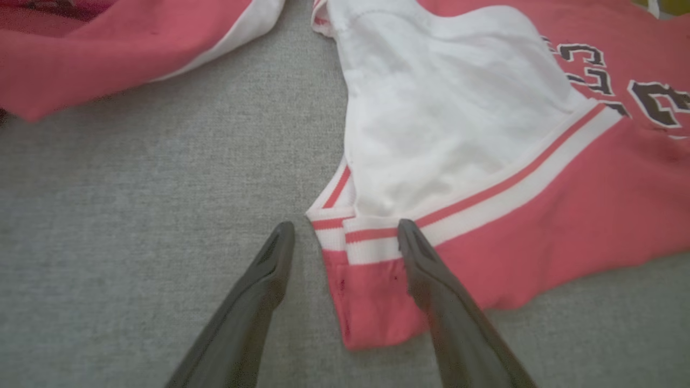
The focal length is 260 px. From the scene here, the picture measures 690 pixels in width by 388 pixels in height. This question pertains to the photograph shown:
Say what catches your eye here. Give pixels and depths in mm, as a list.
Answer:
- striped sleeve hem (345,237): 98 mm

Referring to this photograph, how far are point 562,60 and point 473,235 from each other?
0.157 m

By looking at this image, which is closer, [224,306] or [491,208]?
[224,306]

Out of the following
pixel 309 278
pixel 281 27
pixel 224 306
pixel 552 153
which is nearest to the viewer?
pixel 224 306

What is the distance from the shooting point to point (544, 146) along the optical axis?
12.0 centimetres

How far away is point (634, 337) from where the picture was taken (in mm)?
107

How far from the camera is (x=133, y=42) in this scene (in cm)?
10.3

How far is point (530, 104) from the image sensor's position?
124 millimetres

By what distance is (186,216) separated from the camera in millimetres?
99

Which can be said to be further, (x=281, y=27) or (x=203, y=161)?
(x=281, y=27)

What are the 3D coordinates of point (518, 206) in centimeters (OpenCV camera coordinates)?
(7.1, 0.0, 10.7)

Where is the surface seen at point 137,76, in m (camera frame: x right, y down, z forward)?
(-0.083, -0.052, 0.102)

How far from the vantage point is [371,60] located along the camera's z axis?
123mm

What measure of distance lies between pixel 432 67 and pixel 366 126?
0.143ft

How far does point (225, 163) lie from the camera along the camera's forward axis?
0.110 metres

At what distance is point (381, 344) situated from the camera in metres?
0.088

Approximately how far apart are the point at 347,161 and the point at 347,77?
0.154 ft
